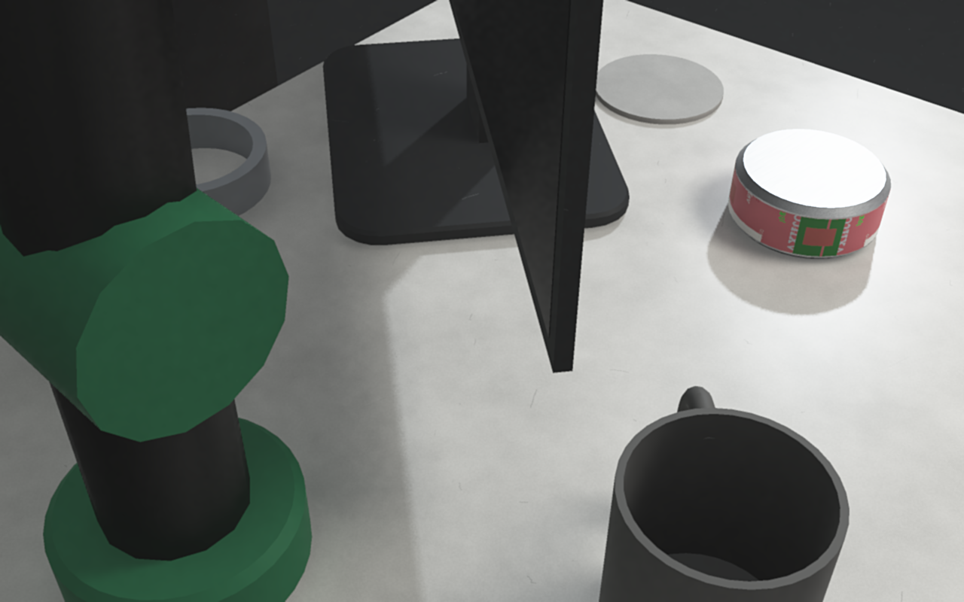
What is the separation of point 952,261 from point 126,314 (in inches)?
18.30

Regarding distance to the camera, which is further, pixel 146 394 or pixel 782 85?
pixel 782 85

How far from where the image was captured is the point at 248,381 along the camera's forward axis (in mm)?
375

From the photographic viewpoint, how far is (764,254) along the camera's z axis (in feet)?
2.03

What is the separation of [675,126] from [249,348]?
423 mm

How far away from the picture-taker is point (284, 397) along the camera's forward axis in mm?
532

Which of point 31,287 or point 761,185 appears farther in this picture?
point 761,185

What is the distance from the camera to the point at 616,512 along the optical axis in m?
0.38

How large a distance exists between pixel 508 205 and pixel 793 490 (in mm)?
188

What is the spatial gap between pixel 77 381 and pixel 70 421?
66 mm

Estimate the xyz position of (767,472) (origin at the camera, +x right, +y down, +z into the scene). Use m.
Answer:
(0.106, 0.064, 0.416)

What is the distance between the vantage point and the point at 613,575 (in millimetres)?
393

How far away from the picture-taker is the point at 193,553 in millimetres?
421

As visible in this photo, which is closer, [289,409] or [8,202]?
[8,202]

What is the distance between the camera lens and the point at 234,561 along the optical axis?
41.9cm

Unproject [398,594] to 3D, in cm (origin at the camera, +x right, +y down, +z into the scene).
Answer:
(-3.4, 11.8, 44.9)

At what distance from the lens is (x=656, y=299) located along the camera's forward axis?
58.8 cm
